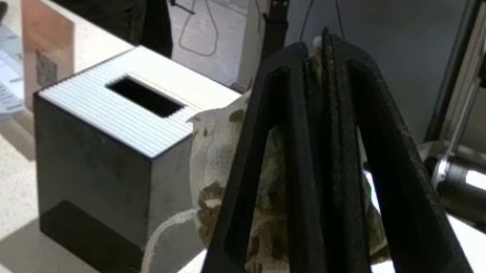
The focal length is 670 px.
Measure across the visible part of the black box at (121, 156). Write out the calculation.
Physical size ≈ 20.5 cm
Edge pixels: (94, 268), (148, 51)
Apparent size = √((148 − 94)² + (268 − 51)²) = 224 px
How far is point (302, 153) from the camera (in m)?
0.099
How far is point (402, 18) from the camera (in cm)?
177.7
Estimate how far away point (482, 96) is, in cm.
157.6
